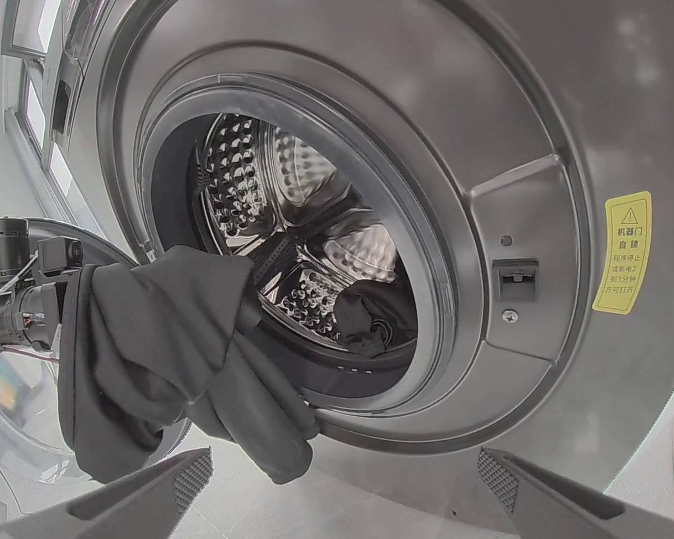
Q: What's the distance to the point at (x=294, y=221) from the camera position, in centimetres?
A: Approximately 57.8 centimetres.
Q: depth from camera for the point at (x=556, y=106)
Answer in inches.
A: Approximately 3.1 inches.
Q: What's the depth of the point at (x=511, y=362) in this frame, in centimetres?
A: Approximately 14.7 centimetres.
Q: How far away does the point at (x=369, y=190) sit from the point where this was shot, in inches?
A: Approximately 5.5 inches.
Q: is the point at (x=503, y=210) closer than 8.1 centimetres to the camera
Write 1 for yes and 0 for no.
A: 0
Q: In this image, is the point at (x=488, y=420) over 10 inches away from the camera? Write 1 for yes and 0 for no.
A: 0
